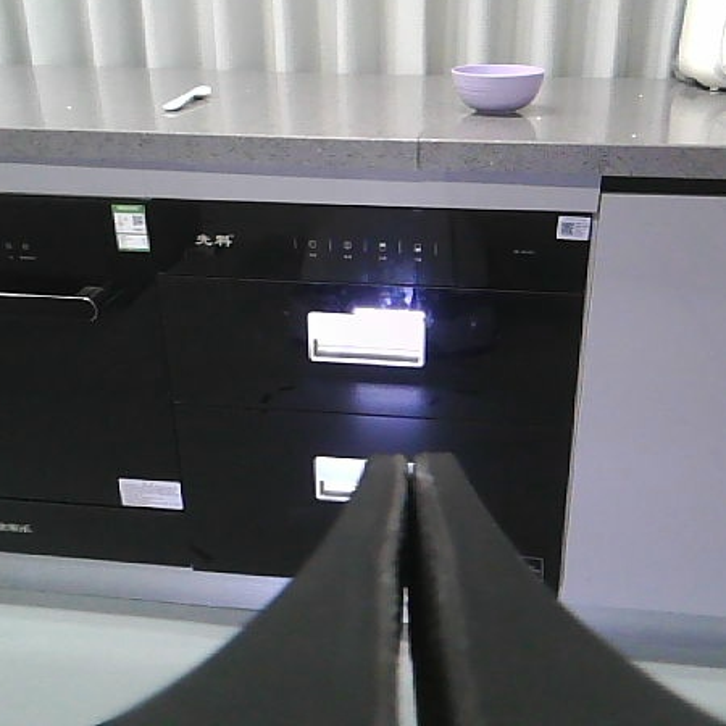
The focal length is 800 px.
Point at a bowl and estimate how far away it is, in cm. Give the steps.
Pixel: (494, 89)
Endpoints: (457, 89), (538, 89)
Apparent span = 538 - 457 = 81 px
Real span ≈ 11.2 cm
Depth = focal length * real span / apparent span = 800 * 11.2 / 81 = 110.6 cm
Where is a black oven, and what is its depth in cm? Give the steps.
Pixel: (339, 334)
Endpoints: (174, 383), (573, 400)
Apparent span = sqrt((573 - 174)^2 + (400 - 383)^2) = 399 px
Real span ≈ 57.7 cm
Depth = focal length * real span / apparent span = 800 * 57.7 / 399 = 115.7 cm
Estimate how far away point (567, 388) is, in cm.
110.9
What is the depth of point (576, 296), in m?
1.054
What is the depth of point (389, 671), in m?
0.066
